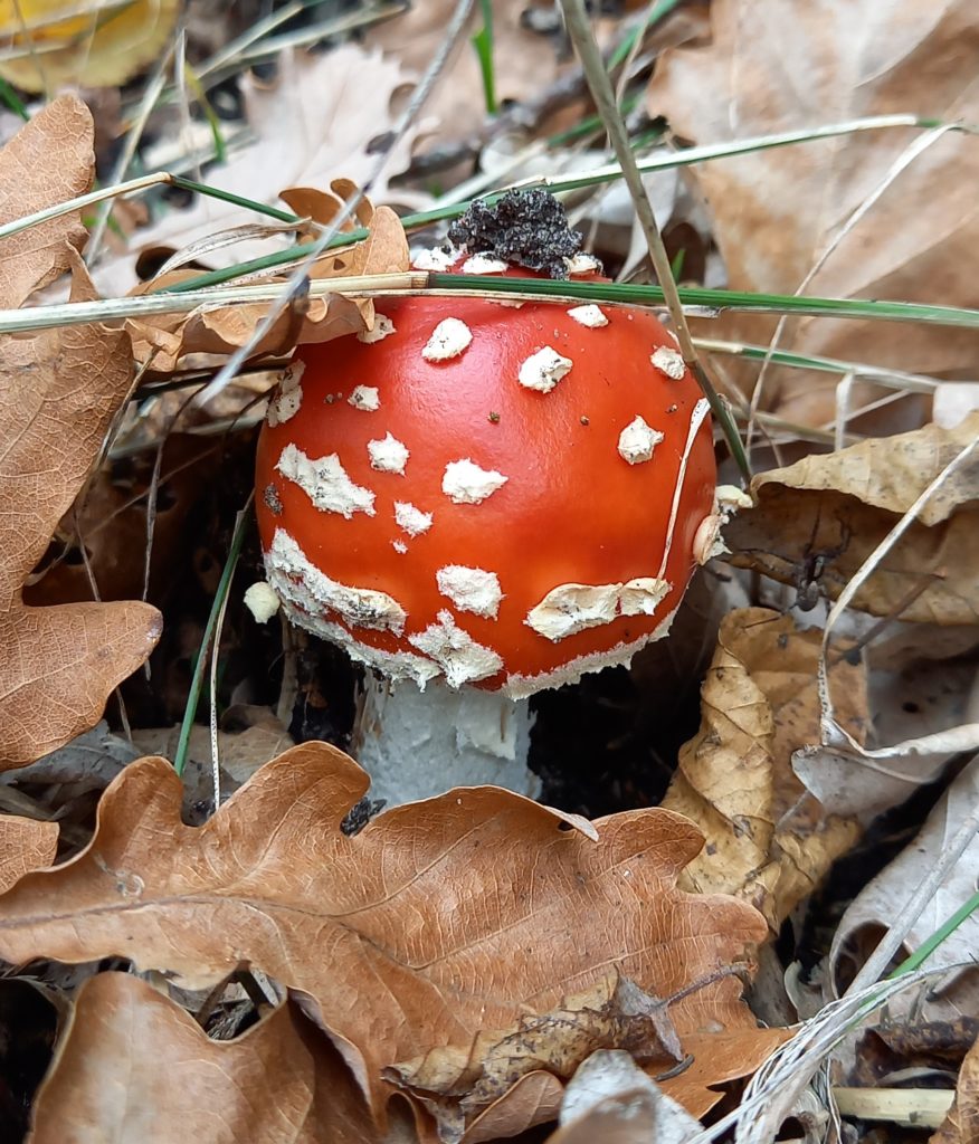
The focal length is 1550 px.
The 3D distance between the green grass blade at column 207, row 640 and the mushroom stem at column 439, row 741 comes to 30 millimetres.
From the viewpoint of this photo, the green grass blade at column 207, row 640 is 165 millimetres away.
A grasp on the dry oak leaf at column 759, row 765 requires a jaw opening of about 20 millimetres.
